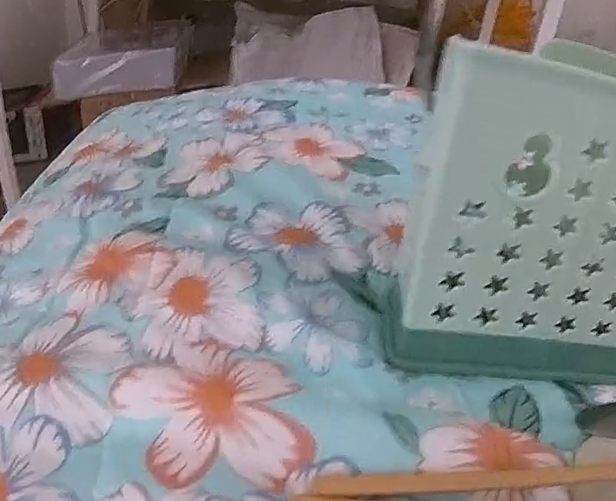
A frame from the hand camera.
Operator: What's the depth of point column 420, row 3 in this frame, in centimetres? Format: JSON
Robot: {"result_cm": 155.8}
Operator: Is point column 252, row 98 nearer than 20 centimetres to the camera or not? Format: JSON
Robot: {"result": false}
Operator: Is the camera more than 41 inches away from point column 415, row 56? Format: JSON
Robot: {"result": true}
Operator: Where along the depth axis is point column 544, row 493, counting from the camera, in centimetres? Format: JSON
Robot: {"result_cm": 15.8}
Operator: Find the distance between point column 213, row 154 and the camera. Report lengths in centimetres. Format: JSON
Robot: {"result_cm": 33.7}
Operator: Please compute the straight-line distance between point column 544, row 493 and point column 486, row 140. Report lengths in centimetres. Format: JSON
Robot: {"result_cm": 12.2}
